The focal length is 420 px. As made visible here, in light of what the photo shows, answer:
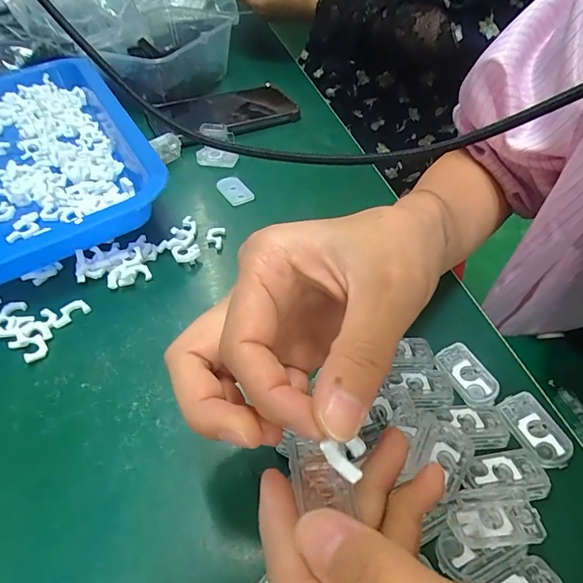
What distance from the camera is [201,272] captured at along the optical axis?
29.5cm

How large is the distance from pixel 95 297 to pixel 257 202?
147 mm

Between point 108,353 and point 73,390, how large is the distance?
0.027 meters

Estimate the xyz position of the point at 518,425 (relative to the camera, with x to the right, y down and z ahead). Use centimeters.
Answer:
(11.4, 6.8, 21.2)

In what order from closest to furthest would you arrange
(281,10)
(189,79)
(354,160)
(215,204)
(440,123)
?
(354,160) → (215,204) → (189,79) → (281,10) → (440,123)

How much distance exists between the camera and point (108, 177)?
1.077 ft

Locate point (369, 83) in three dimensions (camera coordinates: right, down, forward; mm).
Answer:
(115, -304, 614)

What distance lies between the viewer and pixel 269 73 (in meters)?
0.537

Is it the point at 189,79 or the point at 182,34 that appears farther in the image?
the point at 182,34

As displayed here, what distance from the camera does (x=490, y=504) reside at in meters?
0.180

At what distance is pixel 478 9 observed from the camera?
1.449 ft

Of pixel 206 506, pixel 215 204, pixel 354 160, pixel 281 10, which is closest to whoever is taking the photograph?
pixel 206 506

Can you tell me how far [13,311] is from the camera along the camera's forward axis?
26.5 centimetres

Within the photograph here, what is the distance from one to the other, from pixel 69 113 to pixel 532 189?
15.98 inches

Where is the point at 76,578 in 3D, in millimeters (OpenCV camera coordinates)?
(-89, 118, 173)

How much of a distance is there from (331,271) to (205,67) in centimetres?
42.2

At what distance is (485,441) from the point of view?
0.673 ft

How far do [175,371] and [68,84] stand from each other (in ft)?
1.445

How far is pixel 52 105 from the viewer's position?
1.312 ft

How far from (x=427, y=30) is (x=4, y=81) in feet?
1.513

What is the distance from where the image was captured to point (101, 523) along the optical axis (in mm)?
187

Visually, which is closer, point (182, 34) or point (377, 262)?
point (377, 262)

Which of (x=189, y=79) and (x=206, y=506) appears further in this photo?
(x=189, y=79)
